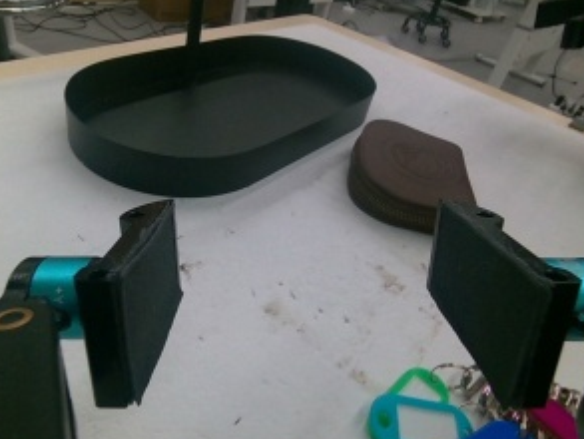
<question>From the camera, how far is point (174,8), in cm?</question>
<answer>240.7 centimeters</answer>
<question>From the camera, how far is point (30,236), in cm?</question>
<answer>21.7 centimeters</answer>
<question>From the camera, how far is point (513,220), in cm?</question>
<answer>33.7 centimeters</answer>
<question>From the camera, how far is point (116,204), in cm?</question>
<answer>25.0 centimeters</answer>
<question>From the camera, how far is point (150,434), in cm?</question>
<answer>15.8 centimeters</answer>
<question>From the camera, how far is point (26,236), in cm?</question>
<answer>21.6 centimeters</answer>
